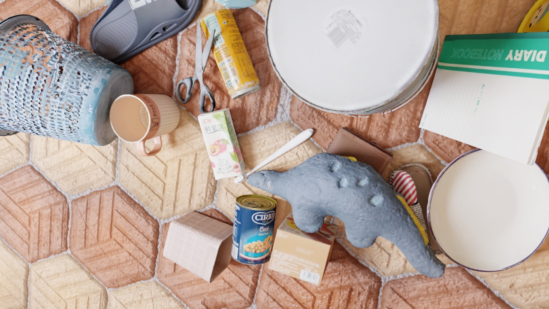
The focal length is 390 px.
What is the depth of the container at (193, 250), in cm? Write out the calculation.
Opposite edges: (167, 233), (230, 258)
Actual size ≈ 13.1 cm
Apparent size = √((230 − 167)² + (258 − 233)²) = 68 px
Distance from the camera = focal length × actual size ÷ apparent size = 390 × 13.1 ÷ 68 = 75.1 cm
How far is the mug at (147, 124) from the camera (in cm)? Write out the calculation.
Opposite edges: (109, 120), (179, 120)
Actual size ≈ 12.9 cm
Apparent size = 179 − 109 = 70 px
Distance from the camera = focal length × actual size ÷ apparent size = 390 × 12.9 ÷ 70 = 71.9 cm
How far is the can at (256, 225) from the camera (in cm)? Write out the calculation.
Opposite edges: (256, 194), (250, 264)
Actual size ≈ 12.9 cm
Apparent size = √((256 − 250)² + (264 − 194)²) = 70 px
Distance from the camera = focal length × actual size ÷ apparent size = 390 × 12.9 ÷ 70 = 71.9 cm
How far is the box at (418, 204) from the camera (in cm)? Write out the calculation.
Opposite edges: (391, 174), (440, 252)
Actual size ≈ 14.9 cm
Apparent size = √((440 − 391)² + (252 − 174)²) = 92 px
Distance from the camera = focal length × actual size ÷ apparent size = 390 × 14.9 ÷ 92 = 63.2 cm
